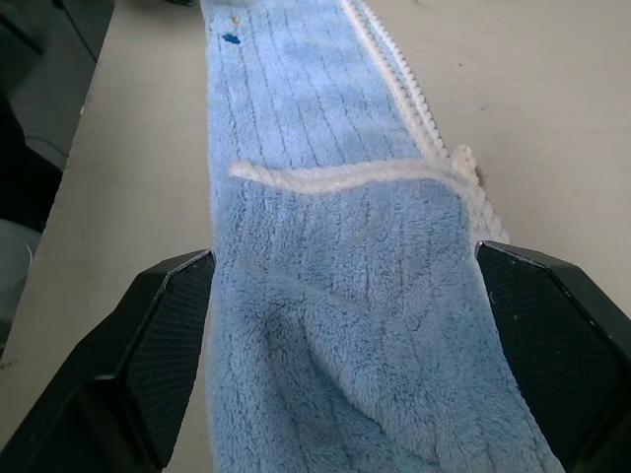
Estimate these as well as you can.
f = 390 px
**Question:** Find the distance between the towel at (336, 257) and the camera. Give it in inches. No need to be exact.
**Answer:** 6 in

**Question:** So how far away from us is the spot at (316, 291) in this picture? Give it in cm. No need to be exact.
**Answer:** 12 cm

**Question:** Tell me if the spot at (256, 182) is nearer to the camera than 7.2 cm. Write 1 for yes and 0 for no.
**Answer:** 0

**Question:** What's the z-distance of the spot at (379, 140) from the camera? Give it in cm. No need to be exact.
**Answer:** 19 cm

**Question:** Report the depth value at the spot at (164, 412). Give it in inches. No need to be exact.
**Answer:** 3 in

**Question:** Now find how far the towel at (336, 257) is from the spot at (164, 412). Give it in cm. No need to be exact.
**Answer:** 8 cm

